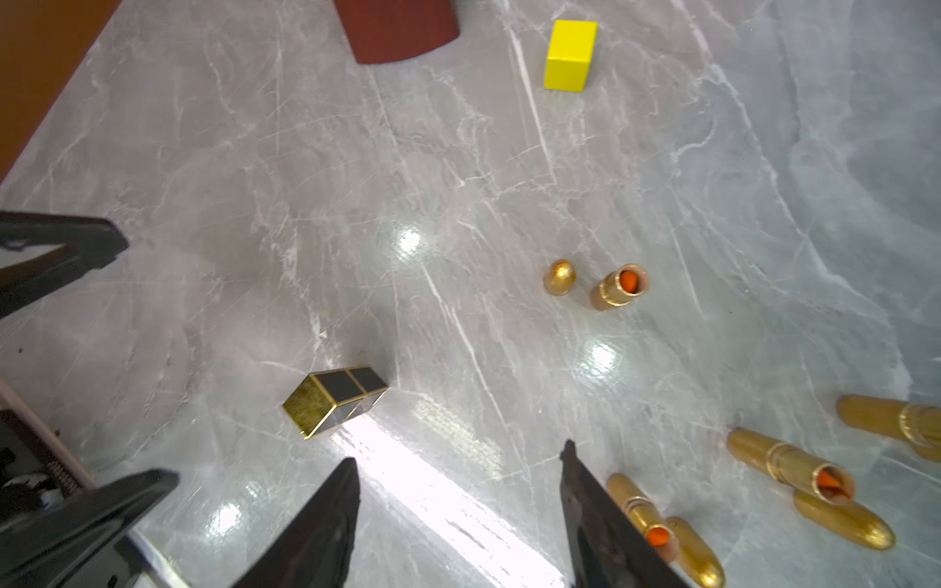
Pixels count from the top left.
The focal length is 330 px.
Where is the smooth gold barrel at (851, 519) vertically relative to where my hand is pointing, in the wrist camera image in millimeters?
down by 83 millimetres
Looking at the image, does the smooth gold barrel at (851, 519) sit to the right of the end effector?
yes
